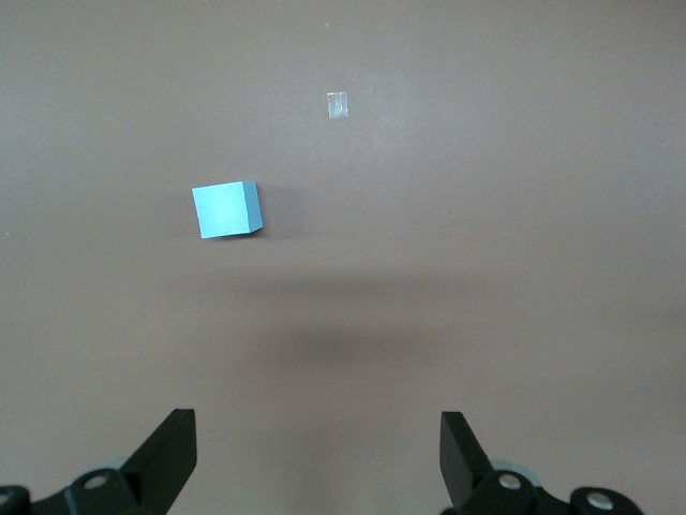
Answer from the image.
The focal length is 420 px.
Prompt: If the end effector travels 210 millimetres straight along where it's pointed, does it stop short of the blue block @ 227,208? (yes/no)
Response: yes

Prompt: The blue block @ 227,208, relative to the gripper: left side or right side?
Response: left

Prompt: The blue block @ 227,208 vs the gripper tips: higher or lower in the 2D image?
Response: higher

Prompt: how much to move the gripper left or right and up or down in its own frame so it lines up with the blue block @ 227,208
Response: left by 130 millimetres, up by 96 millimetres

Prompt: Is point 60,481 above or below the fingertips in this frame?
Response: below

